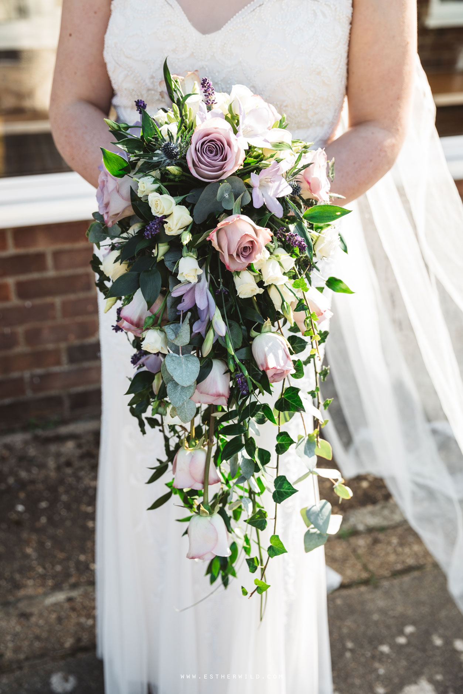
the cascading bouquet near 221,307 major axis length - 56.2 centimetres
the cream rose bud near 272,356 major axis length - 5.3 centimetres
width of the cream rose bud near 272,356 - 3.7 centimetres
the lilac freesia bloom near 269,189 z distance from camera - 94.7 centimetres
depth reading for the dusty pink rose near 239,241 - 91.2 centimetres
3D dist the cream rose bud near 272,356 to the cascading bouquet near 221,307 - 7.7 centimetres
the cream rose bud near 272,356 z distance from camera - 95.6 centimetres
